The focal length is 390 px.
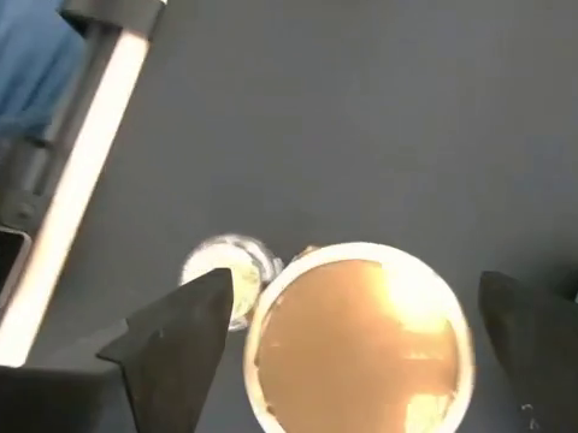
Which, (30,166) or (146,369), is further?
(30,166)

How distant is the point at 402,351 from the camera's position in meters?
0.099

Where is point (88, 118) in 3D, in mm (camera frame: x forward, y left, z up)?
(234, 114, 56)

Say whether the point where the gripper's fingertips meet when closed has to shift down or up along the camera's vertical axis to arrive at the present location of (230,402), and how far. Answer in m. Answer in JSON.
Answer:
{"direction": "down", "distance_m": 0.077}

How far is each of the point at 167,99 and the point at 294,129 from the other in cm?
7.5

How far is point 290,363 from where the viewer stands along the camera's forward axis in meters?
0.100

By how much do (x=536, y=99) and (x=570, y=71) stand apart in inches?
1.06

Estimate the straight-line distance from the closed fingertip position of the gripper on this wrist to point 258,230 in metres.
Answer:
0.115

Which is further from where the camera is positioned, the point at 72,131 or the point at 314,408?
the point at 72,131

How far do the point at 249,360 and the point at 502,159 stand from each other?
0.183m

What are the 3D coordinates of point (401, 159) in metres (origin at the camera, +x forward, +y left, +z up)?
(0.214, -0.063, 0.032)

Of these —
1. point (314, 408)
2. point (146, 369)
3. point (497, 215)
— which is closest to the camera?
point (146, 369)

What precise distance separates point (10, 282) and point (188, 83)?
14.1 centimetres

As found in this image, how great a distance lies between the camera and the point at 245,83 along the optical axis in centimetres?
22.8

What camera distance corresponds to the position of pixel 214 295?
0.090 metres

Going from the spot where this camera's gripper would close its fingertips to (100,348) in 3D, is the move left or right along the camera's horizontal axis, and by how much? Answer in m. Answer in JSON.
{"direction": "left", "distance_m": 0.050}

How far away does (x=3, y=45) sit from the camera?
0.846 feet

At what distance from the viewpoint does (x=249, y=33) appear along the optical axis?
0.231 metres

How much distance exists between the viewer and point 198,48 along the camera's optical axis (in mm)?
233

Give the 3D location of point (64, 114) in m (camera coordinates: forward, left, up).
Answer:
(0.236, 0.128, 0.058)

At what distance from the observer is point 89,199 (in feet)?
0.744

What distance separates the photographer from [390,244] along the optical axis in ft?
0.686

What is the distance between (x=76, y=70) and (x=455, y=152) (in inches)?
8.85

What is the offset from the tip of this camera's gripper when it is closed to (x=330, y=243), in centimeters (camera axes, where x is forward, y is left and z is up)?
(10.5, -0.3, 0.4)

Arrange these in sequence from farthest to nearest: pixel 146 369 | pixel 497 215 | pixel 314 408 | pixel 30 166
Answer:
1. pixel 30 166
2. pixel 497 215
3. pixel 314 408
4. pixel 146 369

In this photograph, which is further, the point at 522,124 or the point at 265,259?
the point at 522,124
